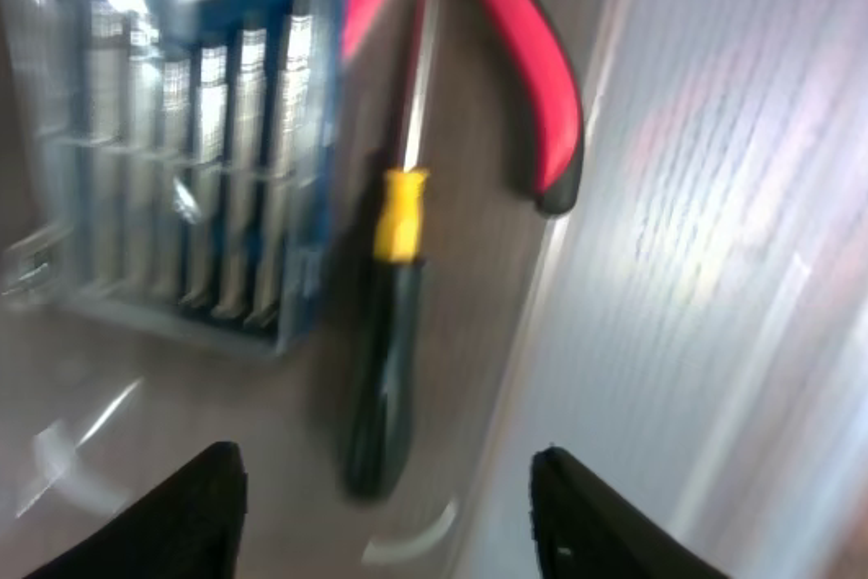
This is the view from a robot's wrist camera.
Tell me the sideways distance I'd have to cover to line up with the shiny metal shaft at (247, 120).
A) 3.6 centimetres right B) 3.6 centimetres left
B
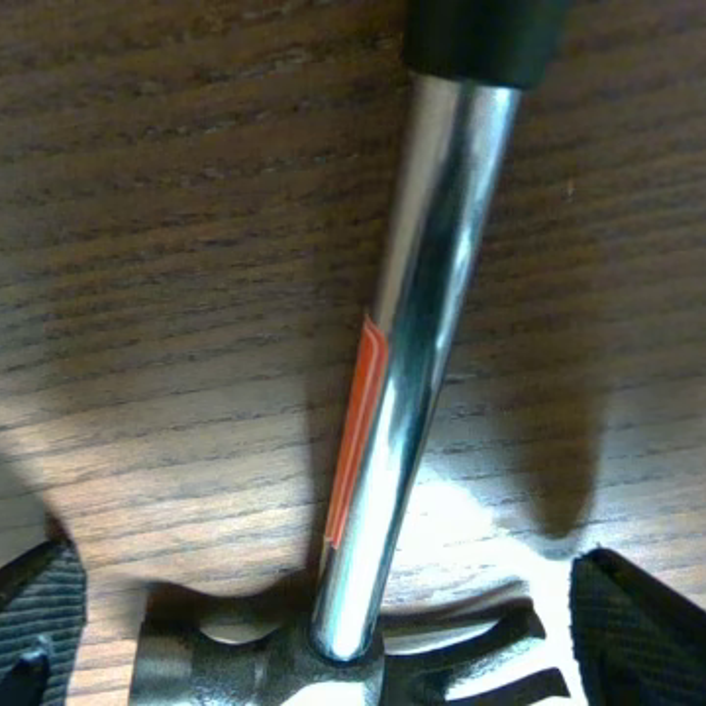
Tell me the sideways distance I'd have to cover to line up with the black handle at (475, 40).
1.3 centimetres right.
